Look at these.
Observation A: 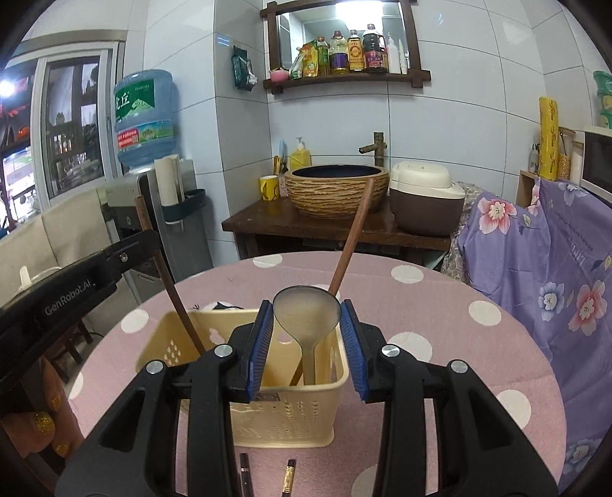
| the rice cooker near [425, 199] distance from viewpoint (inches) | 21.7 |
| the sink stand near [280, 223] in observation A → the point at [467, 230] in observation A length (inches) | 23.8 |
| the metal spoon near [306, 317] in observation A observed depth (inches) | 4.7 |
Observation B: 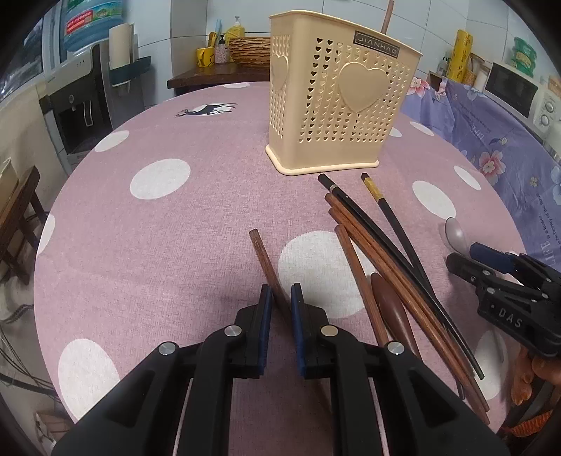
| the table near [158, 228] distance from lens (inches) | 6.1 |
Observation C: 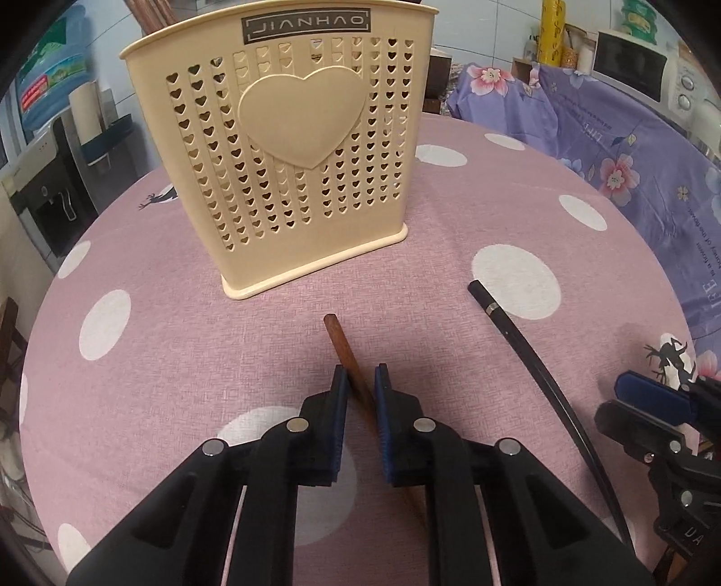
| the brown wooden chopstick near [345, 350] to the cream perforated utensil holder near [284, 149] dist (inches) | 4.0 |
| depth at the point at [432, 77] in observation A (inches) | 28.7 |
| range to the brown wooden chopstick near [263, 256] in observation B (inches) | 5.8 |
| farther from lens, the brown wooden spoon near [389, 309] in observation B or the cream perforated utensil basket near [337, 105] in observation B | cream perforated utensil basket |
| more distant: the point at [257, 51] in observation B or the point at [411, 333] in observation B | point at [257, 51] in observation B |
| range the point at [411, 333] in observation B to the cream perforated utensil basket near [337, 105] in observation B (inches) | 7.3 |
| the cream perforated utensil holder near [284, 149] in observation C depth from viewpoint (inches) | 4.2 |
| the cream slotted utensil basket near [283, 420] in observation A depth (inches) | 5.5 |
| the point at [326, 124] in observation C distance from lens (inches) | 4.2 |
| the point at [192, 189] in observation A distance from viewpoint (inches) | 34.7 |
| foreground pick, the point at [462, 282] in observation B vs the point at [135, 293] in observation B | point at [135, 293] in observation B |
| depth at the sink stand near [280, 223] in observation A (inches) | 31.0 |
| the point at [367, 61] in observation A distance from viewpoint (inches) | 28.2 |
